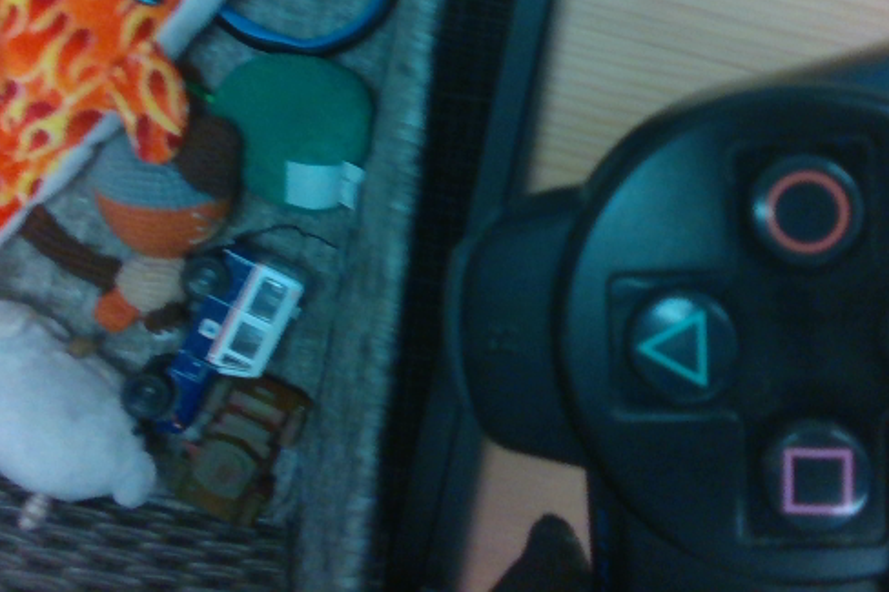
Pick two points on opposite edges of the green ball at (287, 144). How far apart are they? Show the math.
Actual size: about 8.6 cm
Edge pixels: (280, 203), (298, 57)
Size in the image = sqrt((298 - 280)^2 + (203 - 57)^2) = 147 px
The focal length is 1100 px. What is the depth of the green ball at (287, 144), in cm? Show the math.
Distance = focal length * actual size / size in the image = 1100 * 8.6 / 147 = 64.4 cm
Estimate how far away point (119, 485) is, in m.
0.63
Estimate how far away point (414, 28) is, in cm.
34.8
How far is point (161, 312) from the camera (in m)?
0.65
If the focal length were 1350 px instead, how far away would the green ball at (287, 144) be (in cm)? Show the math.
Distance = focal length * actual size / size in the image = 1350 * 8.6 / 147 = 79.0 cm
